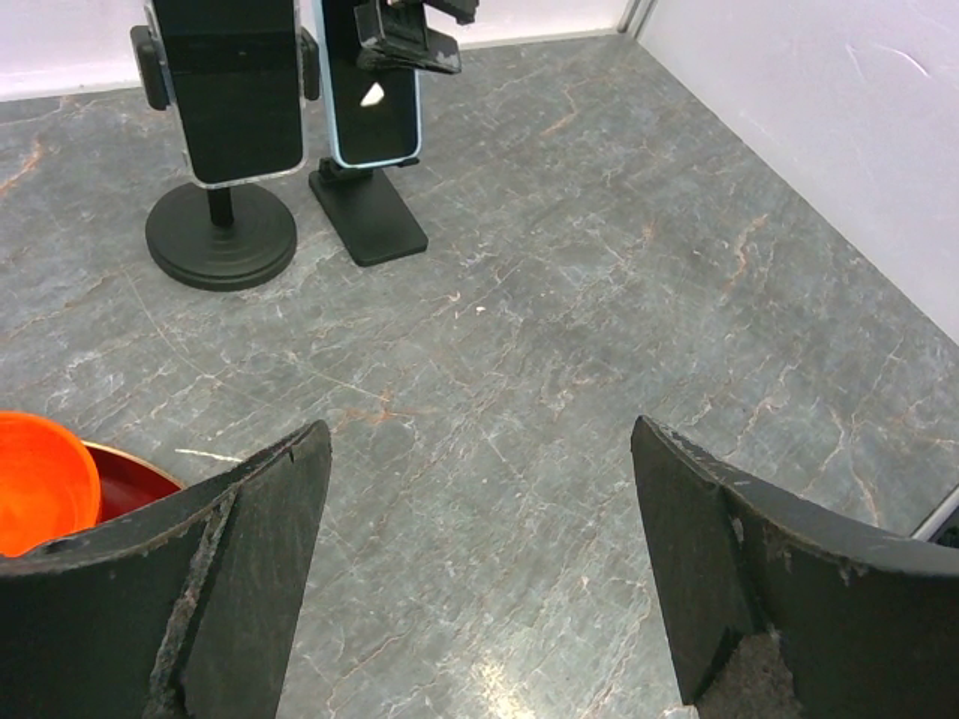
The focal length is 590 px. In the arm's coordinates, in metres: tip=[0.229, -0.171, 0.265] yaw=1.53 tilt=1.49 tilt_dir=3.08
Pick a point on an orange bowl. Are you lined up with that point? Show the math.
Orange bowl: pixel (48, 471)
Where the gripper would land, going straight down: (386, 628)
Offset right in the image: about -0.197 m
Offset up in the image: about 0.065 m
Image right, in the arm's axes = (cos(yaw), sin(yaw)) = (cos(1.53), sin(1.53)) = (0.041, 0.999)
Image up, in the arm's axes = (-sin(yaw), cos(yaw)) = (-0.999, 0.041)
Move = offset right * image right + offset up * image up = -0.197 * (0.041, 0.999) + 0.065 * (-0.999, 0.041) = (-0.073, -0.194) m
New position = tip + move = (0.229, -0.171) + (-0.073, -0.194) = (0.156, -0.365) m
Length of the move = sqrt((-0.073)^2 + (-0.194)^2) = 0.207 m
Lined up (within 0.02 m)? 0.207 >= 0.02, so no
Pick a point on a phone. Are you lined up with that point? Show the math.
Phone: pixel (228, 51)
Where the gripper would land, going straight down: (386, 628)
Offset right in the image: about -0.126 m
Offset up in the image: about 0.245 m
Image right, in the arm's axes = (cos(yaw), sin(yaw)) = (cos(1.53), sin(1.53)) = (0.041, 0.999)
Image up, in the arm's axes = (-sin(yaw), cos(yaw)) = (-0.999, 0.041)
Move = offset right * image right + offset up * image up = -0.126 * (0.041, 0.999) + 0.245 * (-0.999, 0.041) = (-0.250, -0.116) m
New position = tip + move = (0.229, -0.171) + (-0.250, -0.116) = (-0.021, -0.287) m
Length of the move = sqrt((-0.250)^2 + (-0.116)^2) = 0.276 m
Lined up (within 0.02 m)? 0.276 >= 0.02, so no
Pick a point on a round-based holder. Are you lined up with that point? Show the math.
Round-based holder: pixel (234, 250)
Where the gripper would land, going straight down: (386, 628)
Offset right in the image: about -0.145 m
Offset up in the image: about 0.262 m
Image right, in the arm's axes = (cos(yaw), sin(yaw)) = (cos(1.53), sin(1.53)) = (0.041, 0.999)
Image up, in the arm's axes = (-sin(yaw), cos(yaw)) = (-0.999, 0.041)
Move = offset right * image right + offset up * image up = -0.145 * (0.041, 0.999) + 0.262 * (-0.999, 0.041) = (-0.268, -0.134) m
New position = tip + move = (0.229, -0.171) + (-0.268, -0.134) = (-0.039, -0.305) m
Length of the move = sqrt((-0.268)^2 + (-0.134)^2) = 0.300 m
Lined up (within 0.02 m)? 0.300 >= 0.02, so no
